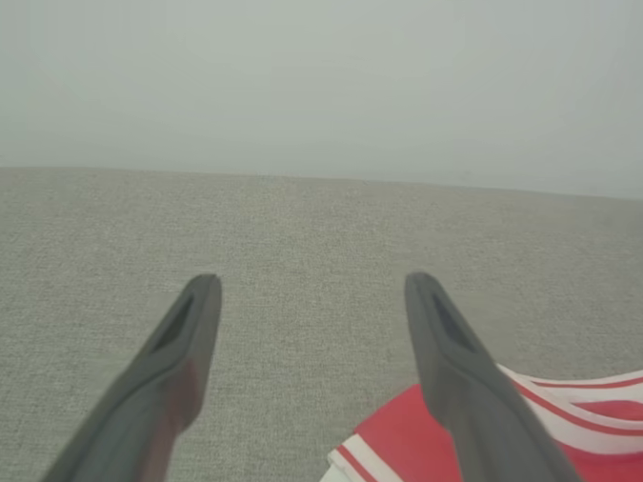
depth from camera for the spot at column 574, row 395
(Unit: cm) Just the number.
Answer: 25.0
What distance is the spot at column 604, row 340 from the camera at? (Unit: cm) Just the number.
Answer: 29.4
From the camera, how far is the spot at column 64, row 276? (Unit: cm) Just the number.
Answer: 30.4
